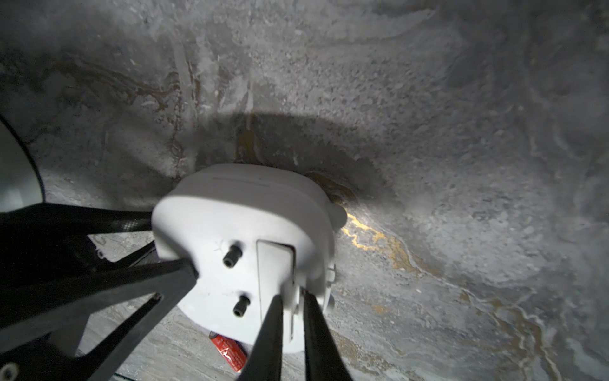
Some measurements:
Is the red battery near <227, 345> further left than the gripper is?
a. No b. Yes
b
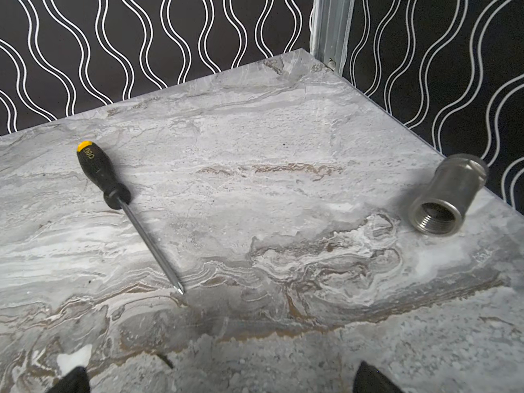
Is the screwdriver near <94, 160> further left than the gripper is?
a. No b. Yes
b
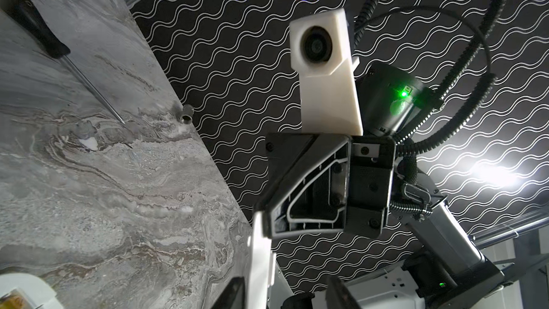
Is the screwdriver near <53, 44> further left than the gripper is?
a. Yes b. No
a
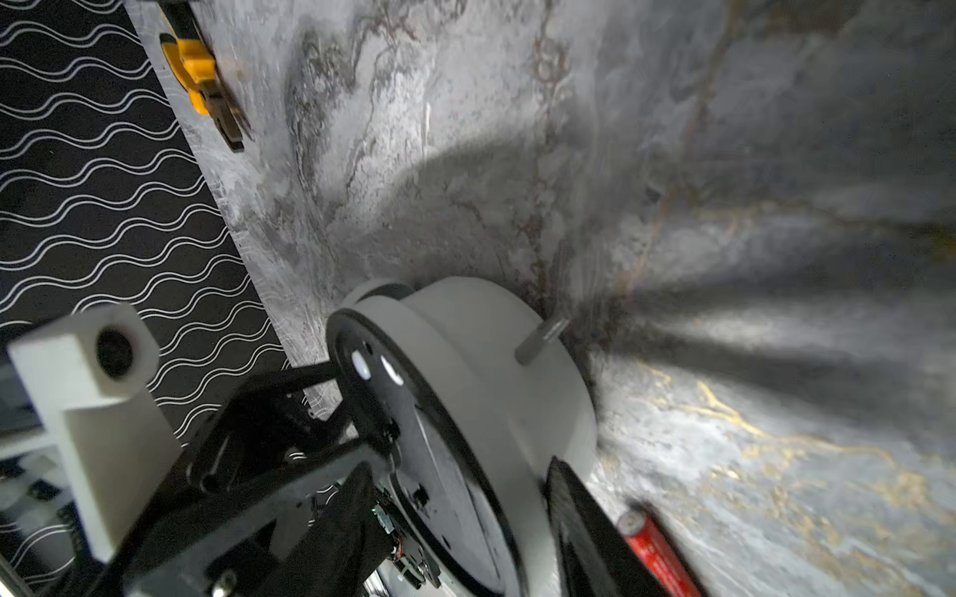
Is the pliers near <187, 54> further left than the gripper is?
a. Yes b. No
a
